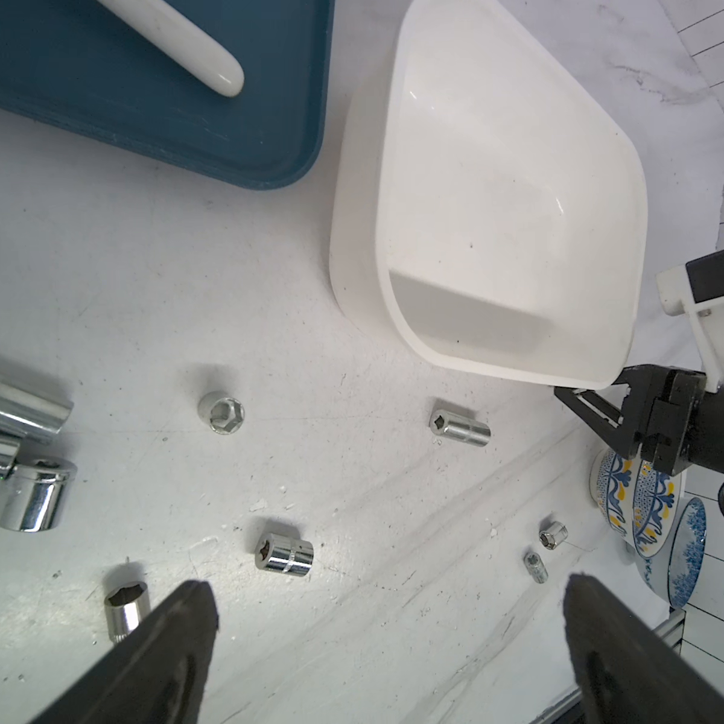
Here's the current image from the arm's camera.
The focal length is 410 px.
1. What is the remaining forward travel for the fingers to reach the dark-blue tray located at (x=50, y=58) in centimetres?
11.3
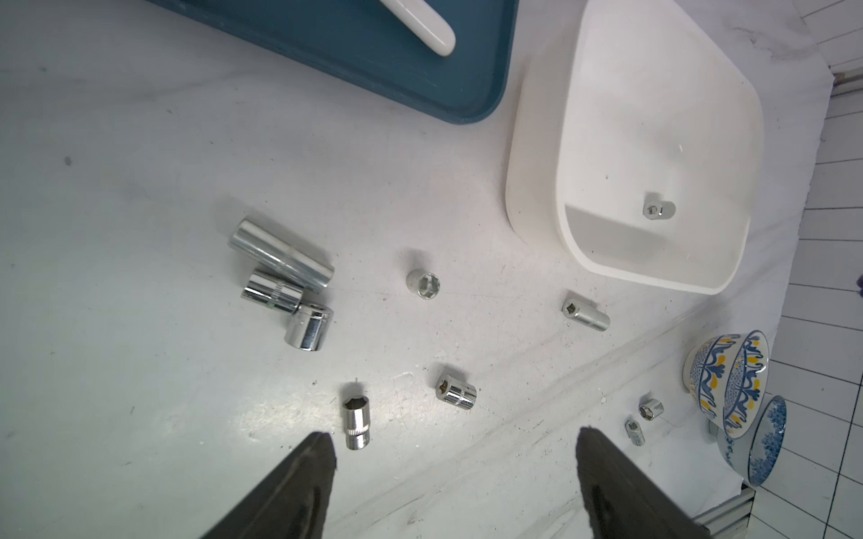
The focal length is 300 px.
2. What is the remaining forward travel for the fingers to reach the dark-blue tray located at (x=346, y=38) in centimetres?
13.3
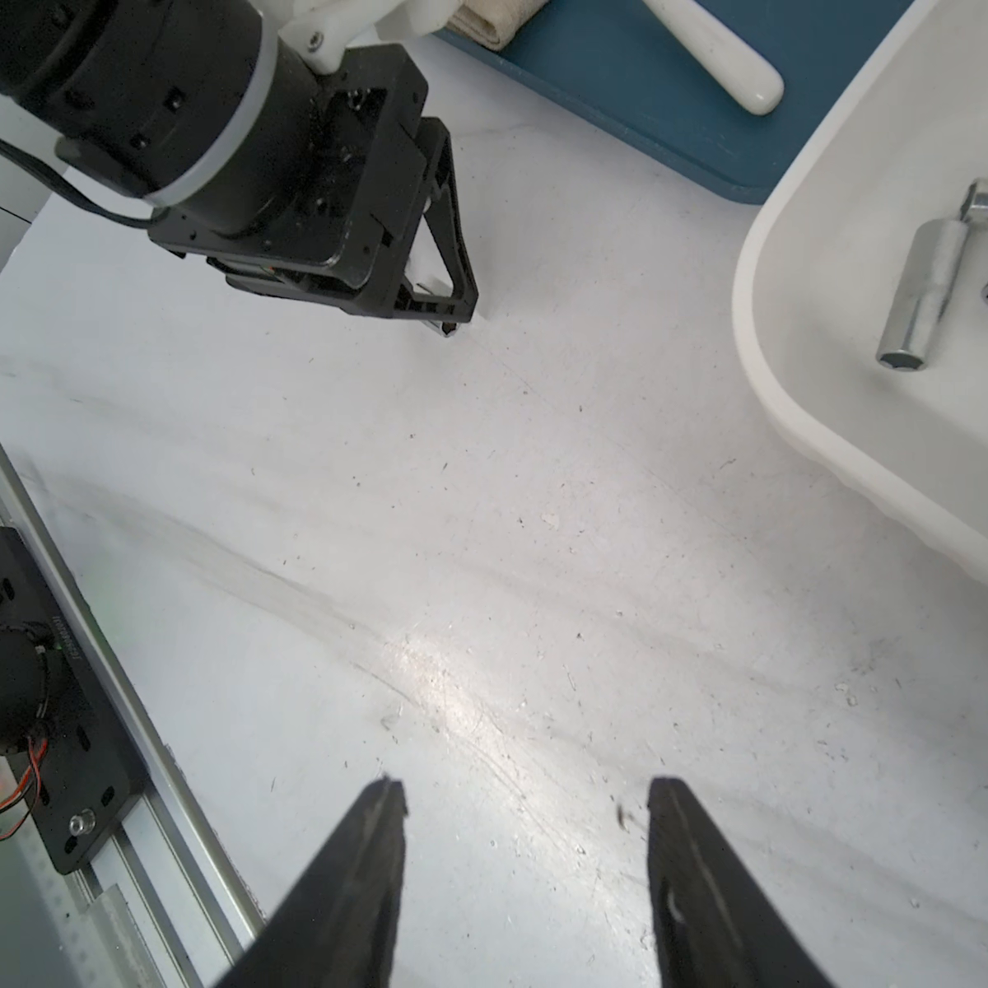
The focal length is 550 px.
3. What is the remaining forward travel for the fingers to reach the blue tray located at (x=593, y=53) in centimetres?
27.0
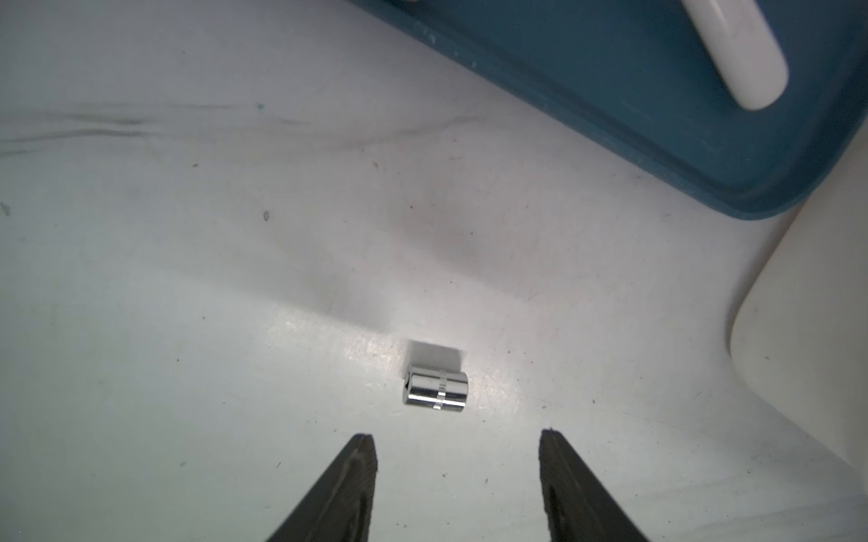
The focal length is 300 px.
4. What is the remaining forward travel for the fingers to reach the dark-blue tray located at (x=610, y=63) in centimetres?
6.2
